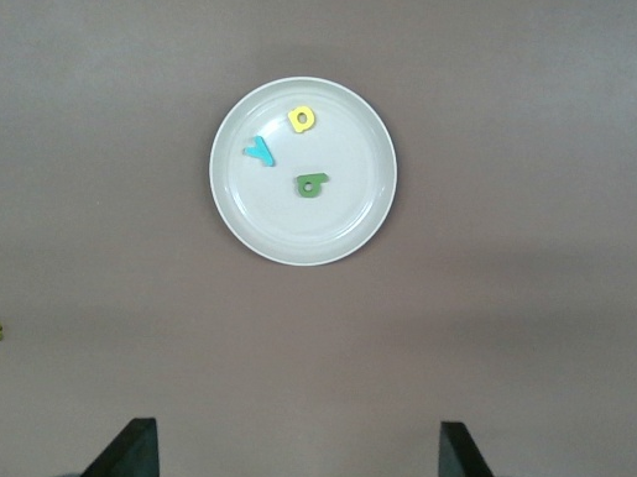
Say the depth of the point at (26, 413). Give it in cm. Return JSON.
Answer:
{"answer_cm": 61}
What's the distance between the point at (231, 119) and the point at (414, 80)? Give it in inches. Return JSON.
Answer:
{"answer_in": 8}
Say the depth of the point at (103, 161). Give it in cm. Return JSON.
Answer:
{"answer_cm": 54}
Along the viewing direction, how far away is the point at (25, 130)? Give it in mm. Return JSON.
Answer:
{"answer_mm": 533}
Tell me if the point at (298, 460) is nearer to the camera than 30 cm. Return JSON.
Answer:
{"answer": false}
